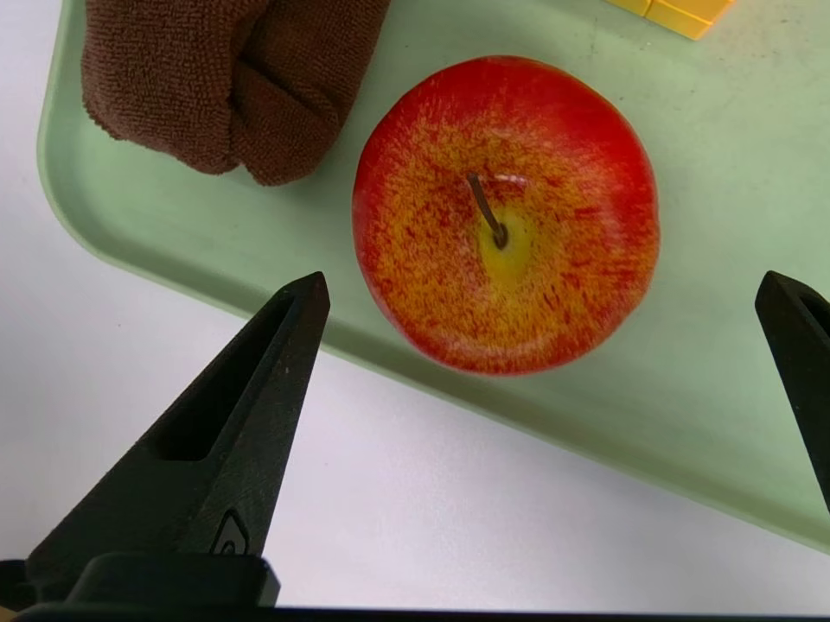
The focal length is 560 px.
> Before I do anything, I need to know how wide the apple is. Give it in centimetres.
6.9 cm
